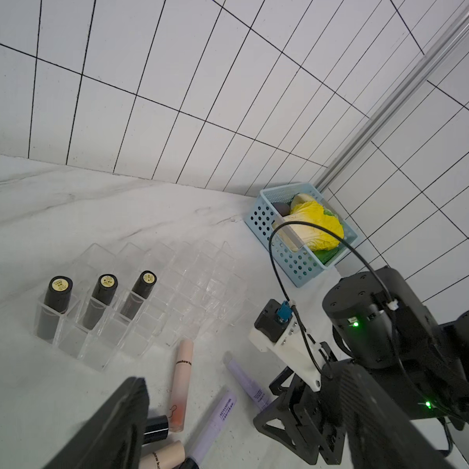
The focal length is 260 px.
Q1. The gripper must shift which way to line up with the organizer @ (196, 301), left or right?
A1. Going by the photo, left.

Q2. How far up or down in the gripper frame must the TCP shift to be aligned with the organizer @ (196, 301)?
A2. The gripper's vertical error to the organizer @ (196, 301), expressed in its own frame, is 17.6 centimeters down.

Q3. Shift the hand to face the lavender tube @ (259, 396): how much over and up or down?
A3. Jog 4.0 centimeters to the right and 25.5 centimeters down.

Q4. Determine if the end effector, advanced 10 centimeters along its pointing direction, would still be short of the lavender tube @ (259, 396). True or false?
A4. True.

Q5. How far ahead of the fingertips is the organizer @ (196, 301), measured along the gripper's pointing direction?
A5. 25.1 centimeters.

